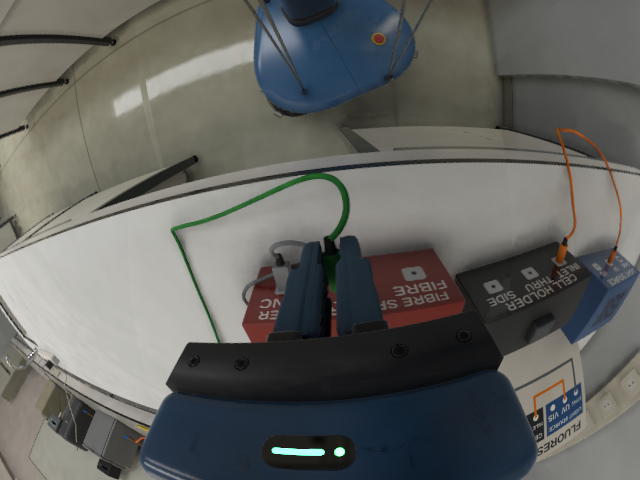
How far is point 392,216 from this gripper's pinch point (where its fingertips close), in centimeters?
10.5

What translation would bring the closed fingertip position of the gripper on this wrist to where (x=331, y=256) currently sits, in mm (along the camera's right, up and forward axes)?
(-2, 2, -13)

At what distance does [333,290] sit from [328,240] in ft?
0.112

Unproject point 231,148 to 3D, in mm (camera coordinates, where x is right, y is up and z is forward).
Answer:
(-415, 429, 1042)

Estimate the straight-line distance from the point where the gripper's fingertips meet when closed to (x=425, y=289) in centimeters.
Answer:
9.8

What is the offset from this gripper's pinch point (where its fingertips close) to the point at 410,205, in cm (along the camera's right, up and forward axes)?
(7.9, 4.5, 7.1)

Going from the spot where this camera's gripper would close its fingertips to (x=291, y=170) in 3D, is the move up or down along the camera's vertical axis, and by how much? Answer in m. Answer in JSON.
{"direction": "up", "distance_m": 0.090}

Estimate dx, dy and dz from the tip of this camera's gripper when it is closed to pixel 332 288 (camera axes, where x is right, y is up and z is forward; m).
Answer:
(-0.001, -0.019, -0.002)

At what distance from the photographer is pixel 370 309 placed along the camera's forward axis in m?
0.084

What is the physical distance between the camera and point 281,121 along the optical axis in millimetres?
984

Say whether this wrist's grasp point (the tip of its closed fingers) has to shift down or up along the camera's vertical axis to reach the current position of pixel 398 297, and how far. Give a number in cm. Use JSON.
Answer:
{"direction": "down", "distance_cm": 3.7}

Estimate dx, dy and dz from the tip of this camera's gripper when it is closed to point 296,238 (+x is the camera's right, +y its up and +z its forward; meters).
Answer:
(-0.032, 0.013, 0.092)

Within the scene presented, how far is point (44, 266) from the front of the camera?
0.943 feet

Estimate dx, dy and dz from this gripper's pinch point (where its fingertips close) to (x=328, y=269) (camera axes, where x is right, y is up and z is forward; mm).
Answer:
(-4, -6, -9)

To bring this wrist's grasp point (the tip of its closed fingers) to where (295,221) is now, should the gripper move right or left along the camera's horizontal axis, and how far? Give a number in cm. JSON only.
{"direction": "left", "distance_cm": 3.2}

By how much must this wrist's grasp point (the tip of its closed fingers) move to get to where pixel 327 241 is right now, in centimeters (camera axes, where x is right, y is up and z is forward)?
(-0.4, 1.1, -1.4)

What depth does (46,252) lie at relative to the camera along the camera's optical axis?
10.51 inches

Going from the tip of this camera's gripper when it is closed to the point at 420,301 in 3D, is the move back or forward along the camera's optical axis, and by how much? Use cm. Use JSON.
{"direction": "forward", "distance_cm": 3.2}
